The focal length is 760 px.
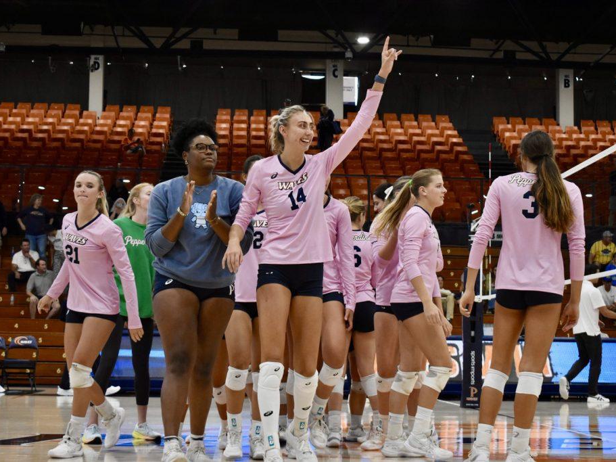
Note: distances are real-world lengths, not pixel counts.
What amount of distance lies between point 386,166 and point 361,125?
14683mm

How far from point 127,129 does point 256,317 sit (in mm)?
16794

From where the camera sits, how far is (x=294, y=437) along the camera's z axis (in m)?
4.14

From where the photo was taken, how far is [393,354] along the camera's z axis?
18.6ft

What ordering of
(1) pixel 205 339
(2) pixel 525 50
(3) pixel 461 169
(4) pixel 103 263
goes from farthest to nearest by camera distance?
(2) pixel 525 50 > (3) pixel 461 169 > (4) pixel 103 263 > (1) pixel 205 339

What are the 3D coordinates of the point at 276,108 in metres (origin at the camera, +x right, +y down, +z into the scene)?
(-1.10, -4.25, 26.27)

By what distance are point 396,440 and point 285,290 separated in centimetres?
163

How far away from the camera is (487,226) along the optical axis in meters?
4.42

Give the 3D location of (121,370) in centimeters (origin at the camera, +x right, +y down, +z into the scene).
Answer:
(-276, 206, 1119)

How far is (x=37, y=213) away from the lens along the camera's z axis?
14.2 metres

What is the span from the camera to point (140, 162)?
18129 millimetres

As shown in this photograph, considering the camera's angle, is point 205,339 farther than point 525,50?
No

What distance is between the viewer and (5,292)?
1468 cm

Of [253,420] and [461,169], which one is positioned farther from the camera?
[461,169]

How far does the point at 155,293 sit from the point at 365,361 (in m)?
2.29

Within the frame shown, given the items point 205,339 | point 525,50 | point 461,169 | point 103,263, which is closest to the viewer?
point 205,339

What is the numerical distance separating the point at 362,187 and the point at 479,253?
39.8ft

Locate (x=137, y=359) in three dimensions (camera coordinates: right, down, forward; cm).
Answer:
(-130, 98, 578)

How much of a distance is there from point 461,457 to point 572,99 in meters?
22.3

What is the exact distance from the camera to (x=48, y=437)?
226 inches

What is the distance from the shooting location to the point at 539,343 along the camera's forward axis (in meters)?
4.14

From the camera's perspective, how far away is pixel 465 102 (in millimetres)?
26676
